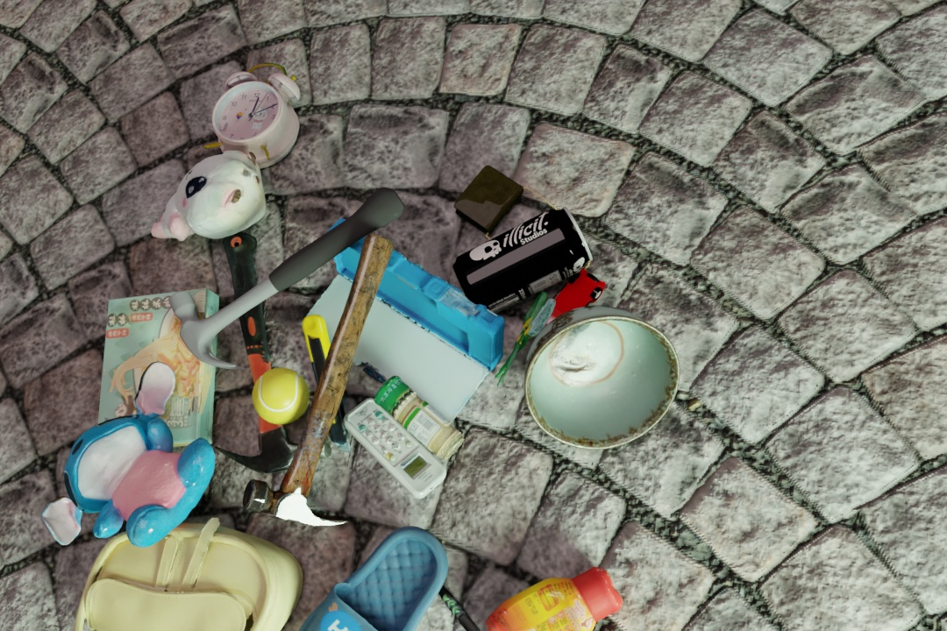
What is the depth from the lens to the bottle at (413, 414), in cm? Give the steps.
Edges: (381, 385), (457, 452)
True size parallel to the image plane ≈ 11.6 cm
Size in pixels = sqrt((457 - 381)^2 + (452 - 385)^2) = 101 px
Focal length ≈ 800 px
Distance from the camera = focal length * true size / size in pixels = 800 * 11.6 / 101 = 91.9 cm
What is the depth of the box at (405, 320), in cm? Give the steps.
Edges: (333, 259), (498, 363)
True size parallel to the image plane ≈ 23.0 cm
Size in pixels = sqrt((498 - 333)^2 + (363 - 259)^2) = 195 px
Distance from the camera = focal length * true size / size in pixels = 800 * 23.0 / 195 = 94.4 cm
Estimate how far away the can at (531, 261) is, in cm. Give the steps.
Edges: (463, 292), (582, 233)
True size parallel to the image plane ≈ 15.4 cm
Size in pixels = sqrt((582 - 463)^2 + (292 - 233)^2) = 133 px
Distance from the camera = focal length * true size / size in pixels = 800 * 15.4 / 133 = 92.6 cm
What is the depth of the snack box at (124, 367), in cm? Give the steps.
Edges: (187, 291), (187, 444)
True size parallel to the image plane ≈ 19.3 cm
Size in pixels = 444 - 291 = 153 px
Distance from the camera = focal length * true size / size in pixels = 800 * 19.3 / 153 = 100.9 cm
